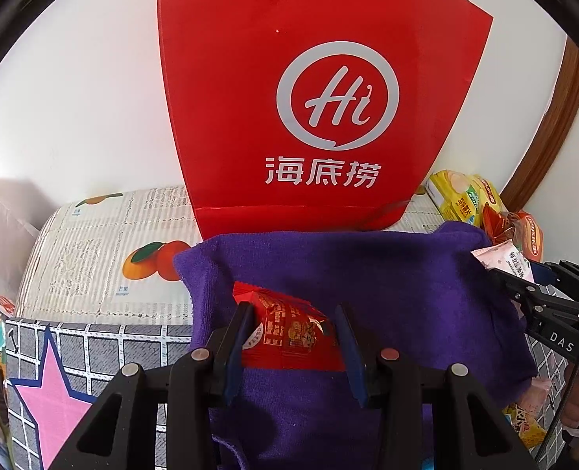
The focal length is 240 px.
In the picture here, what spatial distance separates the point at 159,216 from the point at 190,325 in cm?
14.6

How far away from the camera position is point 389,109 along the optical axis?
0.475 feet

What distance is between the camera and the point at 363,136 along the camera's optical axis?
16.3 centimetres

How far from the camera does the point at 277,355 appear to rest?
0.093 m

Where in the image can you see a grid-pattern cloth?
(62, 367)

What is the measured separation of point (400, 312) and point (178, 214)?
0.266 m

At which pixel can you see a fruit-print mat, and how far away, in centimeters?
[113, 249], 22.3 centimeters

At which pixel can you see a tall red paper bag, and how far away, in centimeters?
(318, 104), 14.1 centimeters

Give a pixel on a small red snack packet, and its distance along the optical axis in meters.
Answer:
(288,334), 0.100 meters

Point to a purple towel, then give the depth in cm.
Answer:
[377,289], 21.9 cm

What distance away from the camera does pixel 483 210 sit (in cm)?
26.9

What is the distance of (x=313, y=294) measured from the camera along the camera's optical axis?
0.689 feet

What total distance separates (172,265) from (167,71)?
0.588ft

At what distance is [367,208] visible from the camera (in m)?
0.229

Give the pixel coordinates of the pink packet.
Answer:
[503, 261]

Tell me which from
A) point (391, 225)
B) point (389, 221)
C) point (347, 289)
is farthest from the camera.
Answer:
point (391, 225)

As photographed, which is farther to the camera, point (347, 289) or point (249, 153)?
point (347, 289)

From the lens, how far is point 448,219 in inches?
12.00

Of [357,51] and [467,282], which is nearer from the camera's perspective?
[357,51]

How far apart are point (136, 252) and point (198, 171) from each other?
12.9 centimetres

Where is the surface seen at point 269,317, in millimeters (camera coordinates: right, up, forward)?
(-9, -36, 101)

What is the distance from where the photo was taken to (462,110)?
0.269 metres

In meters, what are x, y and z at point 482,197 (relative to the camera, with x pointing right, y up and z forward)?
(0.292, 0.061, 0.278)
